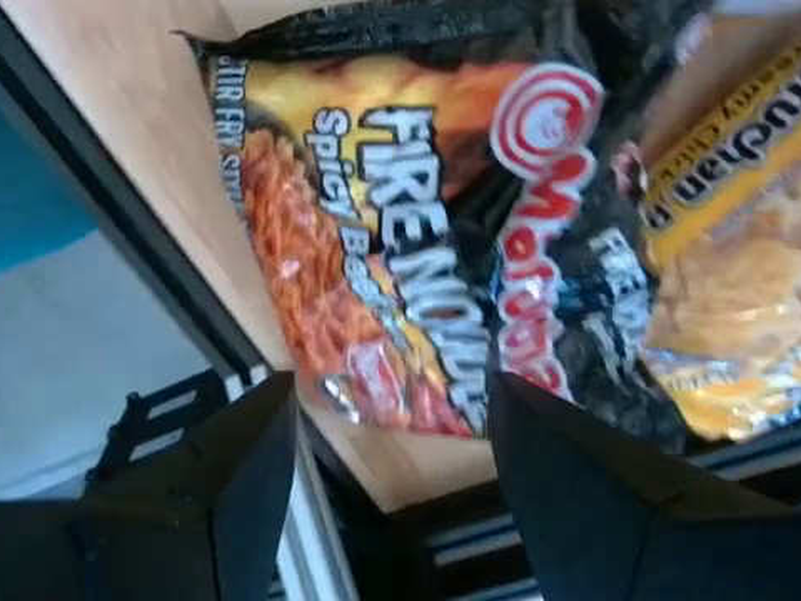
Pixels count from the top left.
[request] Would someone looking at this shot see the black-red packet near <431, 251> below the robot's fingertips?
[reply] no
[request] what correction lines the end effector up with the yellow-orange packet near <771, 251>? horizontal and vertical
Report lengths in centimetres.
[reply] 9.9 to the right, then 1.9 up
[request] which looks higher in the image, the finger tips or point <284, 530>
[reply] the finger tips
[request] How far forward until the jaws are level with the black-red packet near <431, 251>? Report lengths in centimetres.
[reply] 3.3
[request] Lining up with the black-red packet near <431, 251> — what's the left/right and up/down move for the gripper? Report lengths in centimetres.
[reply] 0.8 to the right, then 2.1 up
